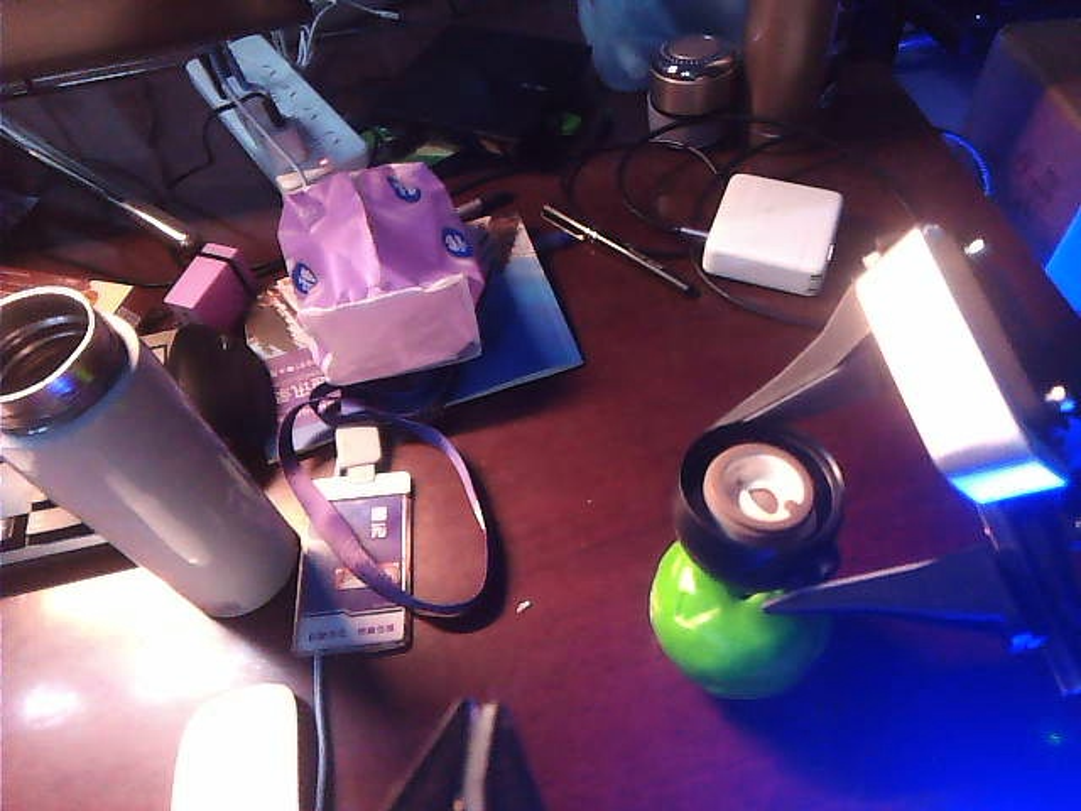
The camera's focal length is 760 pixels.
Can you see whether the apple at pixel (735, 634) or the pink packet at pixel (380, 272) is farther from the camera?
The pink packet.
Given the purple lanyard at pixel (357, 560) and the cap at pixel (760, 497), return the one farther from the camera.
The purple lanyard.
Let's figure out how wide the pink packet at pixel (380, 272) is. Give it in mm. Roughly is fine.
121 mm.
